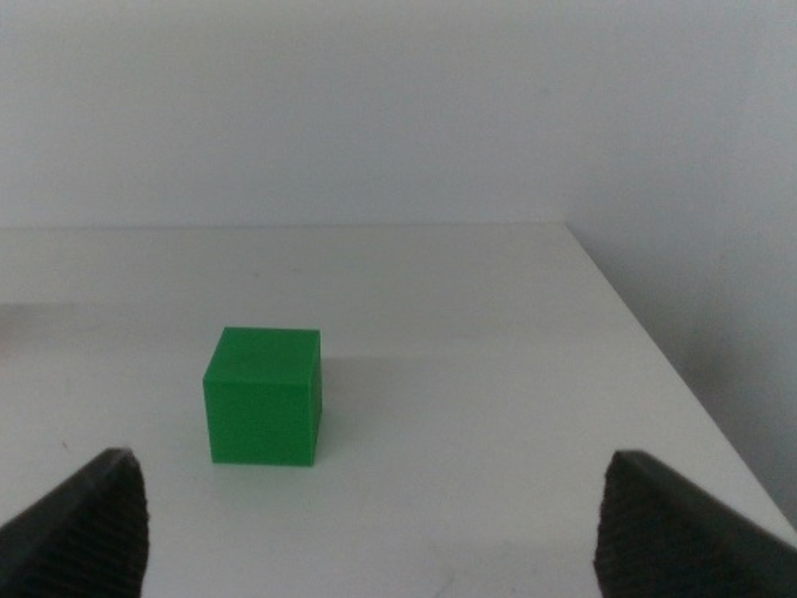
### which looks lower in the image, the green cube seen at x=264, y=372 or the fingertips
The fingertips are lower in the image.

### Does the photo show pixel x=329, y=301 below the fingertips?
No.

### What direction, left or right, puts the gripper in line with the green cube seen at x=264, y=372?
Left, as far as I can tell.

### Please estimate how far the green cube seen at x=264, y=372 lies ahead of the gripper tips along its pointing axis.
223 millimetres.

